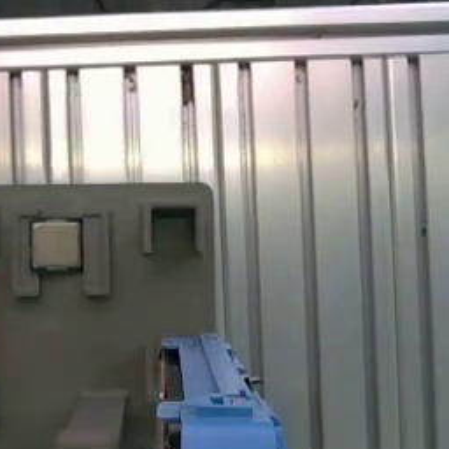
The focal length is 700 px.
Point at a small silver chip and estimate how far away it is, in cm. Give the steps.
Pixel: (55, 244)
Edge pixels: (56, 220), (56, 270)
Apparent span = 270 - 220 = 50 px
Real span ≈ 3.4 cm
Depth = focal length * real span / apparent span = 700 * 3.4 / 50 = 47.6 cm
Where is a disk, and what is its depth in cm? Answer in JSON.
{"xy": [220, 442], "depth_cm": 12.8}
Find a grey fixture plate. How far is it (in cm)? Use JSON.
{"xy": [123, 328], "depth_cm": 47.4}
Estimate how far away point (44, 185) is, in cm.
47.9
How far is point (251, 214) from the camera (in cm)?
48.9
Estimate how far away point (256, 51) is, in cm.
48.9
